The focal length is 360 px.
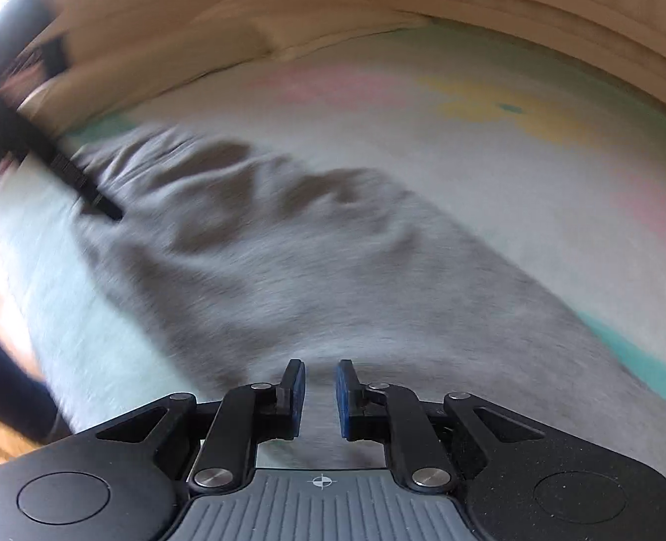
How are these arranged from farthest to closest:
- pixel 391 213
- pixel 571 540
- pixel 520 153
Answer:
pixel 520 153, pixel 391 213, pixel 571 540

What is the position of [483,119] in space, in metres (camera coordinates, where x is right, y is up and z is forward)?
(0.227, 0.230, 0.489)

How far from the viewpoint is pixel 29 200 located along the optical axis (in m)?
0.344

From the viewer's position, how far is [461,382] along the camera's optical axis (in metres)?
0.176

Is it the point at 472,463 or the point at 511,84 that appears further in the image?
the point at 511,84

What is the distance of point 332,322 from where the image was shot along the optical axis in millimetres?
206

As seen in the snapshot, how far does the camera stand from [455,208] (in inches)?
13.46

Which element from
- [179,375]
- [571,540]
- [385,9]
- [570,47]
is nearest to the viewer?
[571,540]

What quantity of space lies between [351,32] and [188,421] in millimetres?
1038

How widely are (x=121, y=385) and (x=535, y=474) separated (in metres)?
0.215

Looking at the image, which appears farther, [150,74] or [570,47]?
[570,47]

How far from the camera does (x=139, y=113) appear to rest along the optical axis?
558mm

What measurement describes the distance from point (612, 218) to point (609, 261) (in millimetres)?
86

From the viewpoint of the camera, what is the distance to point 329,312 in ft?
0.695

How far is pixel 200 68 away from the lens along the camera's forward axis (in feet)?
2.151

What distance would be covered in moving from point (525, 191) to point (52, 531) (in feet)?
1.436

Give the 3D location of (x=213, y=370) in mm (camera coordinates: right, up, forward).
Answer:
(-64, -53, 185)

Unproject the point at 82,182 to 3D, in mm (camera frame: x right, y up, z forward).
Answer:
(-170, 64, 204)

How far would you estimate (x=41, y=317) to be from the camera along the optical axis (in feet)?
0.742

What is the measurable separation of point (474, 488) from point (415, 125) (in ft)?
1.603

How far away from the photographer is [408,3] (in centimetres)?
97.4

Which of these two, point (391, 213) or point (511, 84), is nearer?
point (391, 213)

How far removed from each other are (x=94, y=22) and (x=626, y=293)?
1080mm
